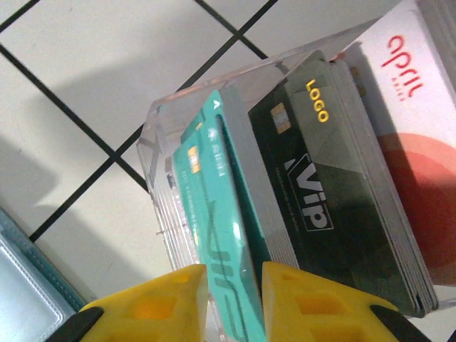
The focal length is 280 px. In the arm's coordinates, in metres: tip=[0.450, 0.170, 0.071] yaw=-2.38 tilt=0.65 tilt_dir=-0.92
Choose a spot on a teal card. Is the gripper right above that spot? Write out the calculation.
Teal card: at (214, 207)
Spot straight below the gripper: (231, 273)
Offset right in the image ~ -0.006 m
Offset up in the image ~ 0.024 m
Image right, in the arm's axes = (cos(yaw), sin(yaw)) = (cos(-2.38), sin(-2.38)) = (-0.724, -0.690)
Image up, in the arm's axes = (-sin(yaw), cos(yaw)) = (0.690, -0.724)
Move = offset right * image right + offset up * image up = -0.006 * (-0.724, -0.690) + 0.024 * (0.690, -0.724) = (0.021, -0.013) m
Target = tip + move = (0.450, 0.170) + (0.021, -0.013) = (0.471, 0.157) m
Length of the move = sqrt(0.021**2 + (-0.013)**2) = 0.025 m
Lined up (within 0.02 m)? 0.025 >= 0.02, so no
